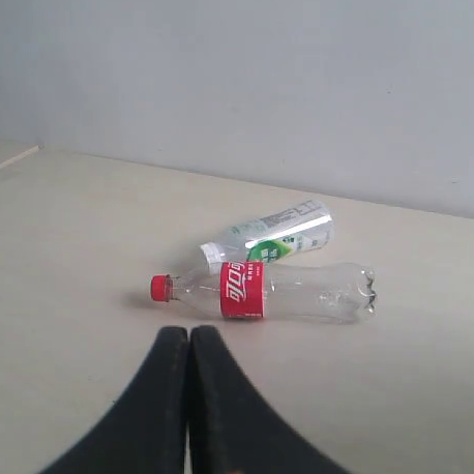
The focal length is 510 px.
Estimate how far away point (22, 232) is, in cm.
82.1
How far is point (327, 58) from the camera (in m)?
0.711
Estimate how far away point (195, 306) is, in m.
0.579
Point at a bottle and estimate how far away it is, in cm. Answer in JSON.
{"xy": [250, 289], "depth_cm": 54.5}
